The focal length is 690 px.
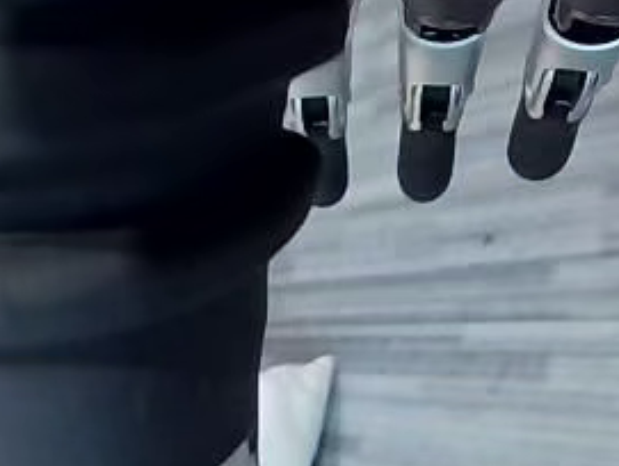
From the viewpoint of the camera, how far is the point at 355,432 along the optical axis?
33.21 inches

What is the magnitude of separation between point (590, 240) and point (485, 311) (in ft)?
0.447

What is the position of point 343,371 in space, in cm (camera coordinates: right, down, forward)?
(4.6, 18.2, 89.1)

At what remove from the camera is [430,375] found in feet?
2.627

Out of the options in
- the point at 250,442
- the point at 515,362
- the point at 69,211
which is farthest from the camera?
the point at 515,362

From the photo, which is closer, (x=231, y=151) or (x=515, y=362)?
(x=231, y=151)

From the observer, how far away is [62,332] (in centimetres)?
5.7

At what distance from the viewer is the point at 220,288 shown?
6.4 centimetres

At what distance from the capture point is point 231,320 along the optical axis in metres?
0.068

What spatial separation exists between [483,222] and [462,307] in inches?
4.17

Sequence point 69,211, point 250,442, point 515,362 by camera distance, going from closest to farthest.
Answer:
point 69,211
point 250,442
point 515,362

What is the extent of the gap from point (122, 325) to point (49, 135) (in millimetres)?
17

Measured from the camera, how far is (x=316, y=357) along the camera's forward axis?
93.2 cm

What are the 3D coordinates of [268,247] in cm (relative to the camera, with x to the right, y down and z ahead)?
(-0.4, 0.2, 6.9)

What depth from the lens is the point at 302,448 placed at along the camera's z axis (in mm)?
859

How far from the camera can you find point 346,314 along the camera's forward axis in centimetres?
92.4

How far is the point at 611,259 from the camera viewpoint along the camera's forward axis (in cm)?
70.6

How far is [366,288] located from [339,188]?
0.754m

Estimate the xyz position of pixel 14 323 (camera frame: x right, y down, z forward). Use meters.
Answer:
(-0.024, 0.007, 0.056)

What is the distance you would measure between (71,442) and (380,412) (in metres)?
0.803

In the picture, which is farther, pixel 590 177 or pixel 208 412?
pixel 590 177

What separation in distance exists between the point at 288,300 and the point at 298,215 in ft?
3.086
